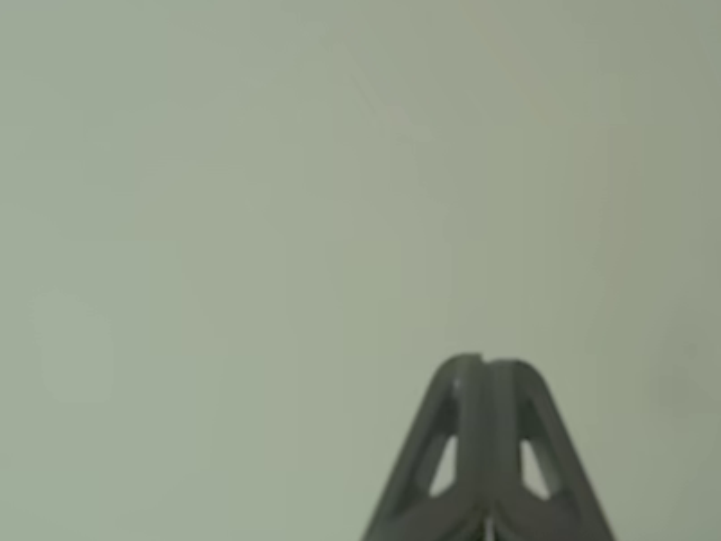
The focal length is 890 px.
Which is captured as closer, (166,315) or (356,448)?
(166,315)

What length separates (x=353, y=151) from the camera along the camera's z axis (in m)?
0.718

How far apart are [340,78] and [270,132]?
0.070m

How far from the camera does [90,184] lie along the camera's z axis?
2.380 feet

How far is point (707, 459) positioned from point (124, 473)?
57.6cm

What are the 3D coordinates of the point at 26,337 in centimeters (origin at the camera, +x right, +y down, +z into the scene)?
(-28.3, 5.8, 78.5)

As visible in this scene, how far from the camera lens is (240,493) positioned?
87.3cm

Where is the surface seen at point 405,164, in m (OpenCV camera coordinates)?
(0.037, -0.085, 0.722)

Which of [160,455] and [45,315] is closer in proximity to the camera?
[45,315]

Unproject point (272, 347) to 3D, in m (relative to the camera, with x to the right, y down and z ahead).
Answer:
(-0.077, 0.070, 0.799)

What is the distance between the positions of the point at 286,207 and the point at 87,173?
0.156 m

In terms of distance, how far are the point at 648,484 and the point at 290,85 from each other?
1.763 feet

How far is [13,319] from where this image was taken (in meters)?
0.776

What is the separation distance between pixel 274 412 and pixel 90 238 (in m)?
0.226

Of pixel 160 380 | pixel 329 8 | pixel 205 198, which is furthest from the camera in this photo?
pixel 160 380

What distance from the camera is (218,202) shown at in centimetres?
73.5

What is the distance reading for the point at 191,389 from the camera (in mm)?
816

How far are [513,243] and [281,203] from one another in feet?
0.650

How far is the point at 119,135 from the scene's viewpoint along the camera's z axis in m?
0.709

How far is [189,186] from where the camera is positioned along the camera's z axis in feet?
2.391

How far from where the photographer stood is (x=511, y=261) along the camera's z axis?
76.2cm

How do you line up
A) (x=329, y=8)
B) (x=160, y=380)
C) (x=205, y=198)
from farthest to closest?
(x=160, y=380), (x=205, y=198), (x=329, y=8)
